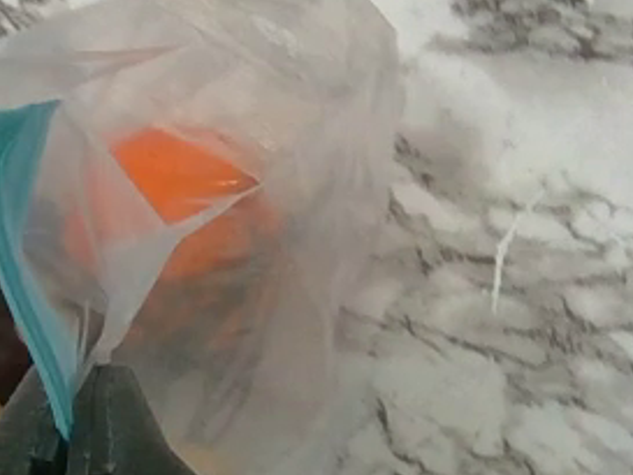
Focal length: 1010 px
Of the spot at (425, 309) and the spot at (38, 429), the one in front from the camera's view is the spot at (38, 429).
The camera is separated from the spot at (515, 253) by 13 inches.
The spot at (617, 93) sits 13 inches from the camera.
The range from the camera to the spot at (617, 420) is 12 inches.
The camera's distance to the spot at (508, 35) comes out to 13 inches.
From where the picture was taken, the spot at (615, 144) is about 13 inches away.
